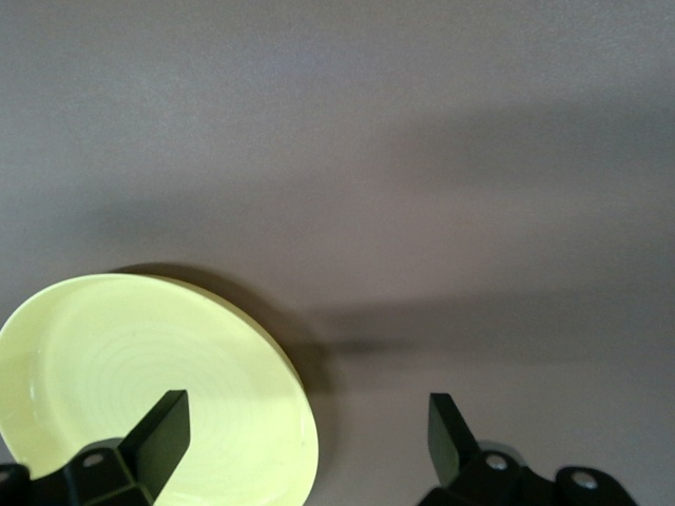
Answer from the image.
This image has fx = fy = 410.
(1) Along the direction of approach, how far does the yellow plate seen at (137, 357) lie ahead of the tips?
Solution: Approximately 5.9 centimetres.
